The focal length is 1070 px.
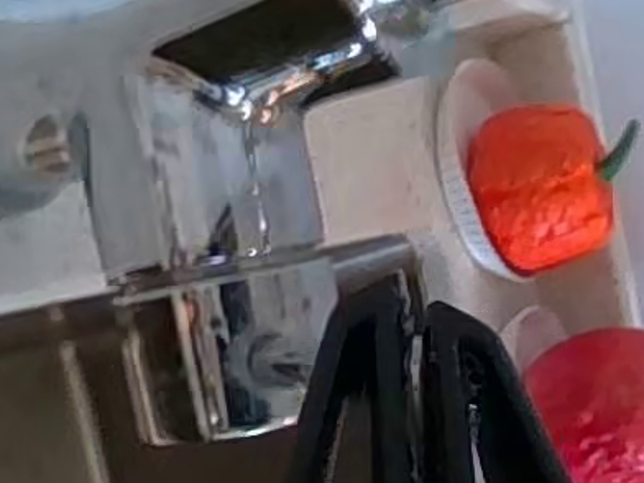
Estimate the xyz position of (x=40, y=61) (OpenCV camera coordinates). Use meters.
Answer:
(-0.059, -0.038, 0.231)

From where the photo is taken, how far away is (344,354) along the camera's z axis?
118 millimetres

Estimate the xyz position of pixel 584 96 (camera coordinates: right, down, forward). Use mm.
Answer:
(138, -74, 570)

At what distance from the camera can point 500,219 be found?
49.7cm

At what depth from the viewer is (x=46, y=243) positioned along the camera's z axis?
0.27 metres

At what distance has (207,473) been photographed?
0.53 metres

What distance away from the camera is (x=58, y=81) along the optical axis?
230 millimetres

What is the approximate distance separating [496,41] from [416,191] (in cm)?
13.4

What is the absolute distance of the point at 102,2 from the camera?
0.22 m

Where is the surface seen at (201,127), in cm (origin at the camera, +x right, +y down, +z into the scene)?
(-2.4, -2.3, 22.4)

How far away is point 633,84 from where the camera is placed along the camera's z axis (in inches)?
22.11

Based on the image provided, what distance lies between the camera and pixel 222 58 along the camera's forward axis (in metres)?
0.22

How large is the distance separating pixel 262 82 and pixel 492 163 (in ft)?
0.97

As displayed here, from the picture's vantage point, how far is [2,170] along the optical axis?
246 millimetres
